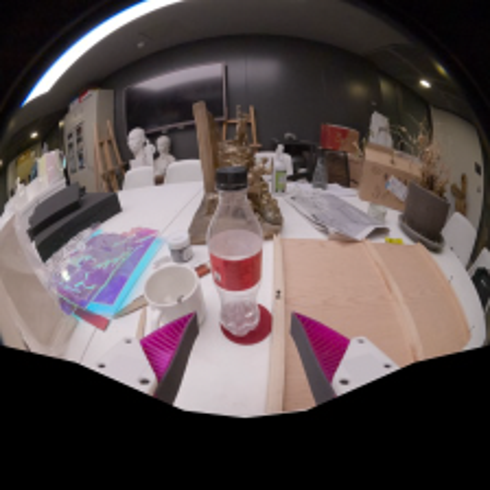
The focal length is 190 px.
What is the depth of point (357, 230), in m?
0.526
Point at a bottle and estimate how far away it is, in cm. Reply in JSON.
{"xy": [232, 241], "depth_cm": 17.9}
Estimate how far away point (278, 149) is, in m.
0.723
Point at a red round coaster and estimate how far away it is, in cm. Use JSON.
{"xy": [263, 327], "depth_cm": 29.0}
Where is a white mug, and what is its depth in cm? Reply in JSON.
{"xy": [171, 292], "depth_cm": 31.2}
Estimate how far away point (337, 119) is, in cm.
187.6
